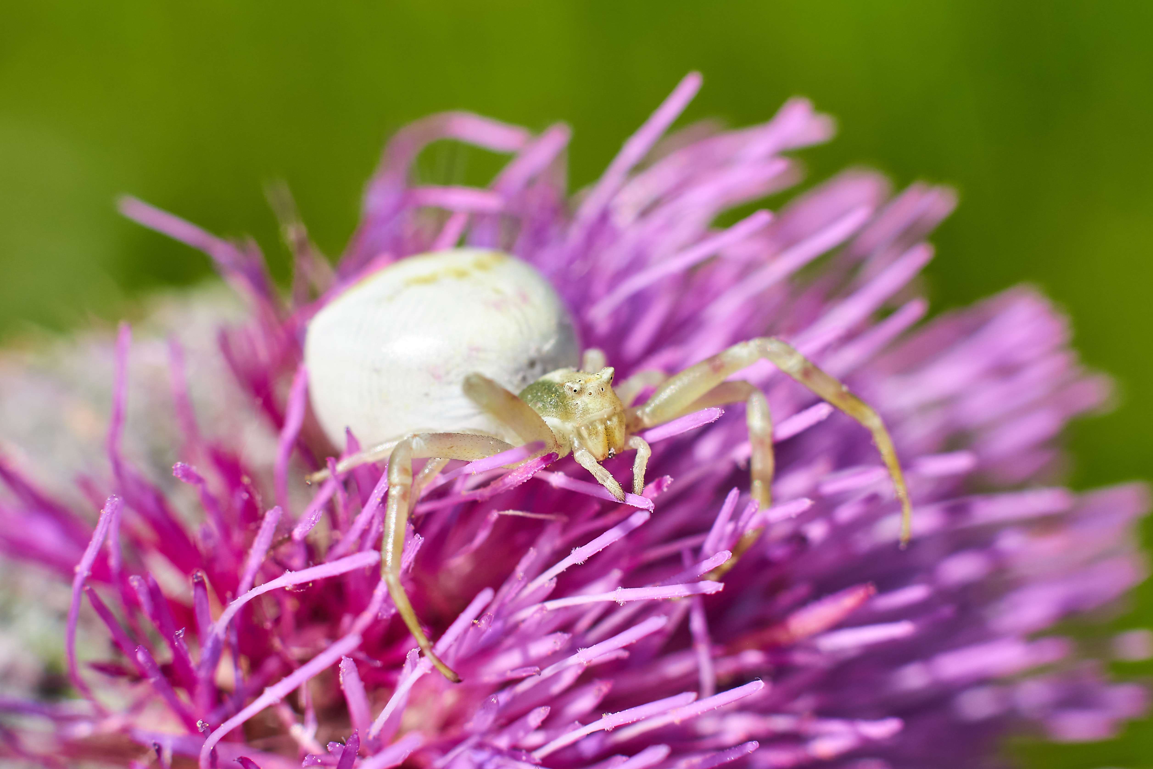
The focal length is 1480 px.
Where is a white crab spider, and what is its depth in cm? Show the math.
Location: (494, 351)
Edge pixels: (305, 360), (886, 433)
Size in pixels = √((886 − 305)² + (433 − 360)²) = 586 px
Real size ≈ 1.5 cm
Depth = focal length × real size ÷ size in pixels = 1480 × 1.5 ÷ 586 = 3.8 cm
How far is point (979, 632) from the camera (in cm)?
5.0
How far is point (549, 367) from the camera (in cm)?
3.9
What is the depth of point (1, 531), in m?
0.044
